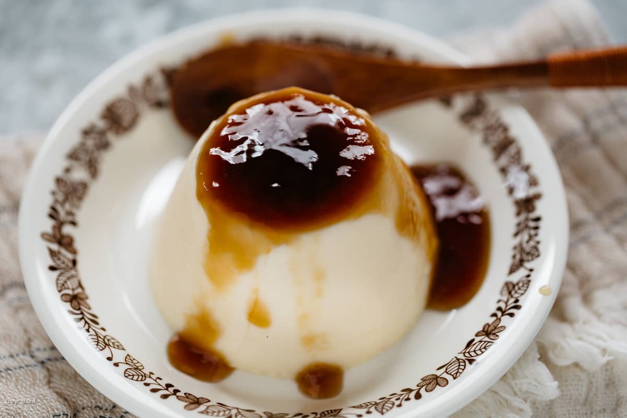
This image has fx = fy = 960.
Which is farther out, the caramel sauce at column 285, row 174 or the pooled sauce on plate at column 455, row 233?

pooled sauce on plate

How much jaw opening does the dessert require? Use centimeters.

8

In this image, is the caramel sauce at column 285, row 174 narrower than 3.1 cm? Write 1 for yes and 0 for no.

0

